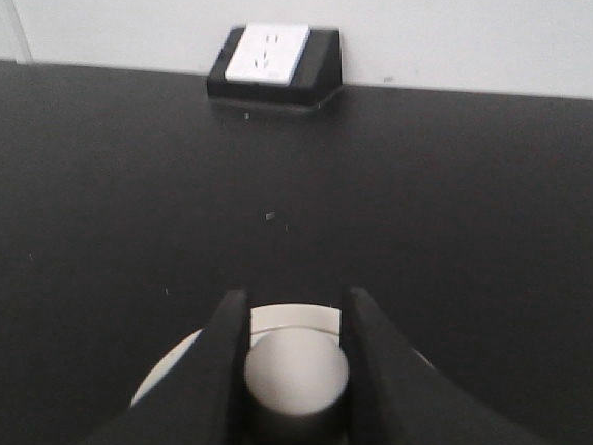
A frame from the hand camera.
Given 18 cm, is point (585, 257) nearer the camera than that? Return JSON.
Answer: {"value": false}
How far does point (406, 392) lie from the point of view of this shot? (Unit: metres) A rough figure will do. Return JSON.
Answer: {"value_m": 0.08}
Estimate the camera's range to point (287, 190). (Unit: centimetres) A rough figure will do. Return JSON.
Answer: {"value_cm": 43}
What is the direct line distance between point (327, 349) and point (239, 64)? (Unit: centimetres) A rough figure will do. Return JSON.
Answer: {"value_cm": 55}
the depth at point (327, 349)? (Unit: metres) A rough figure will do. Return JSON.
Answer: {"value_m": 0.11}
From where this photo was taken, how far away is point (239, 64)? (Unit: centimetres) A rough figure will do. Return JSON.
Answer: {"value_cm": 61}
